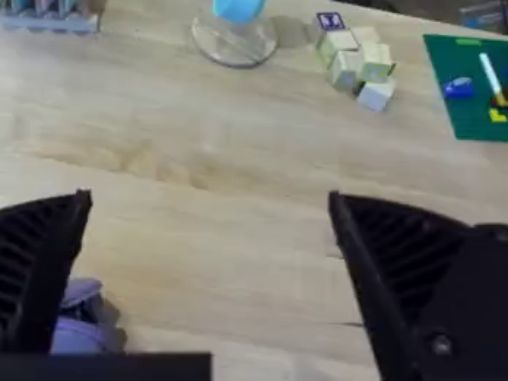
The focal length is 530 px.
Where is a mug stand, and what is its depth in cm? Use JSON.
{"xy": [238, 45], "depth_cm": 61.6}
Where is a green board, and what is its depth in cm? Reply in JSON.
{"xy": [453, 51], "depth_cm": 66.5}
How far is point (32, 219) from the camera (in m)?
0.160
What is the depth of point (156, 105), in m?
0.564
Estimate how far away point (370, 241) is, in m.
0.148
